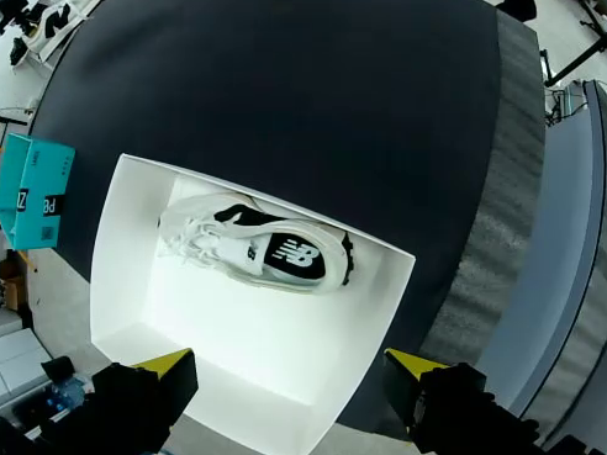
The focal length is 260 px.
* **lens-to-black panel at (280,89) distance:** 0.392 metres
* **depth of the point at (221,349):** 0.396 metres
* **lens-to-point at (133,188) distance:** 0.321 metres
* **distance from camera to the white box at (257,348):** 0.386 metres
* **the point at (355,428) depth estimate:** 0.357 metres
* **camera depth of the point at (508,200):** 0.330 metres
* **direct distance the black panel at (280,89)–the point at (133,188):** 0.278 metres
